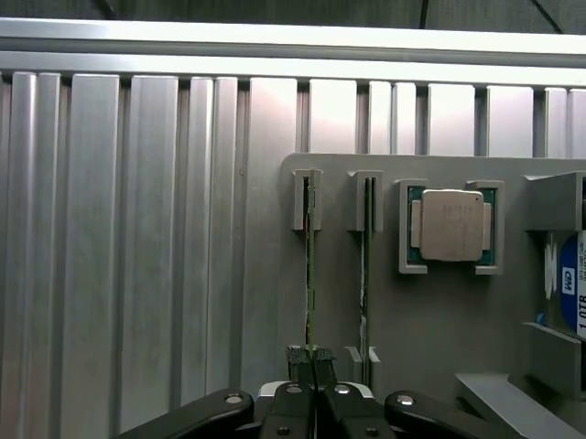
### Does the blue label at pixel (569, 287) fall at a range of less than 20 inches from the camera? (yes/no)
Yes.

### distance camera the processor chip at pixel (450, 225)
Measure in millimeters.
It's 218 millimeters away.

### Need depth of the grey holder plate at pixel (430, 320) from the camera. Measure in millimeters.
It's roughly 231 millimeters from the lens.

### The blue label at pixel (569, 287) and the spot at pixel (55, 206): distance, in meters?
The distance is about 0.323 meters.

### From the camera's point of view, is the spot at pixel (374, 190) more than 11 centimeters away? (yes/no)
Yes.

